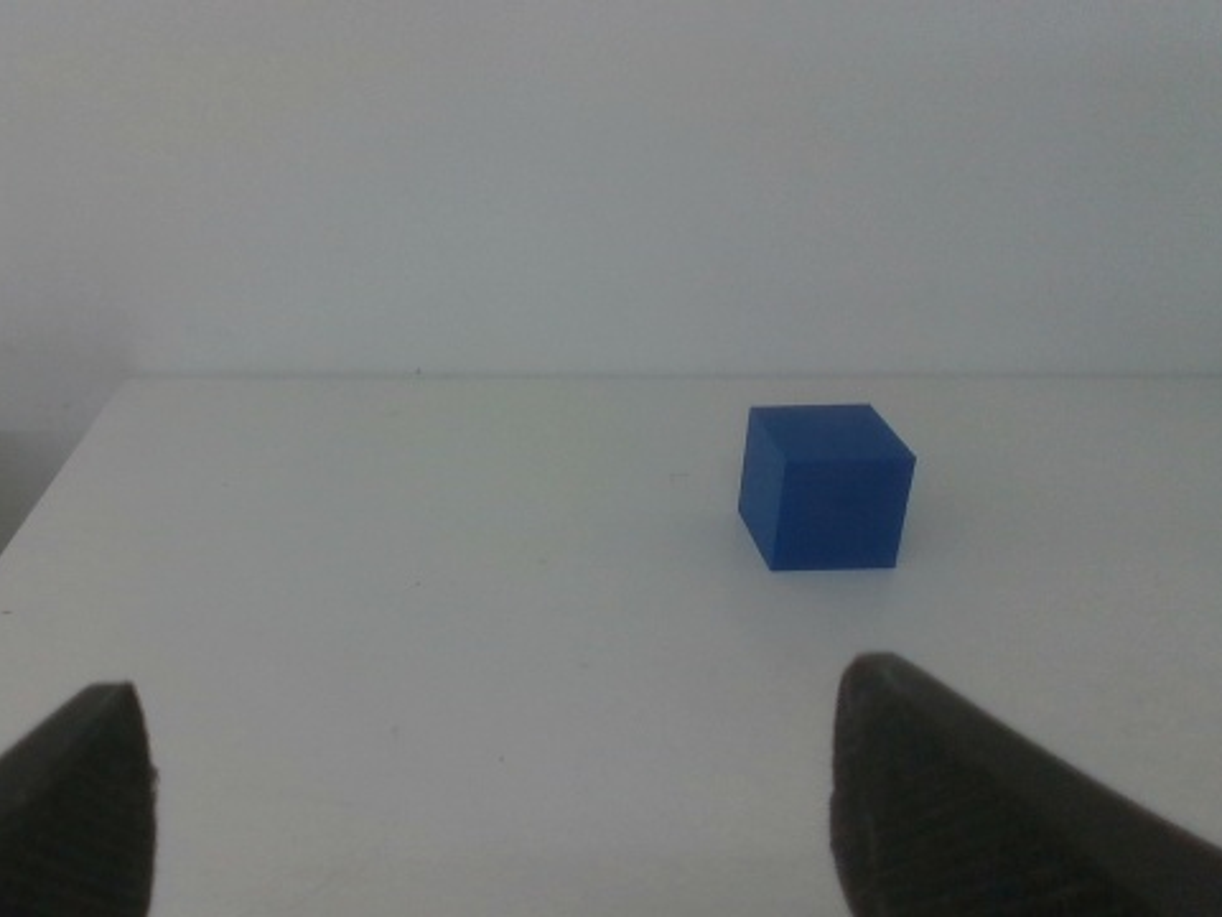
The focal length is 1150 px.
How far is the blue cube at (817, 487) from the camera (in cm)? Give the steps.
Actual size ≈ 6.6 cm
Edge pixels: (742, 487), (910, 487)
Apparent size = 910 - 742 = 168 px
Depth = focal length · actual size / apparent size = 1150 · 6.6 / 168 = 45.2 cm
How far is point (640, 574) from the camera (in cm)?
46.9
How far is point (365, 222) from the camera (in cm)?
61.2
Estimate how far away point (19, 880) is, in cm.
8.8
